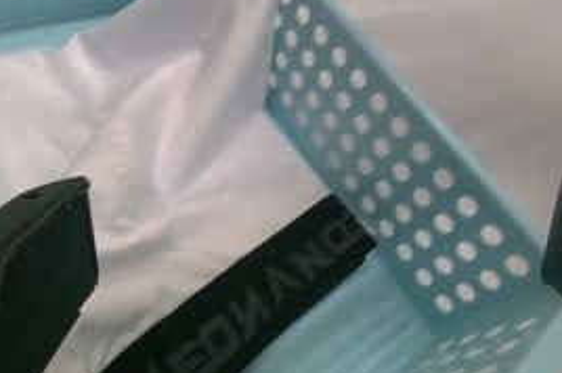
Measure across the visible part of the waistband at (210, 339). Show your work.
Physical span ≈ 3.7 cm
Edge pixels: (180, 308), (240, 370)
Apparent span = sqrt((240 - 180)^2 + (370 - 308)^2) = 86 px
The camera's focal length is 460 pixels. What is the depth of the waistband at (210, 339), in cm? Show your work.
Distance = focal length * physical span / apparent span = 460 * 3.7 / 86 = 19.8 cm
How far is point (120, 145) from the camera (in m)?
0.217
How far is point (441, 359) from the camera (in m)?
0.197
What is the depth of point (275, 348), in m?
0.205
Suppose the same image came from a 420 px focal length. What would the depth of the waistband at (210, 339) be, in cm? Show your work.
Distance = focal length * physical span / apparent span = 420 * 3.7 / 86 = 18.1 cm
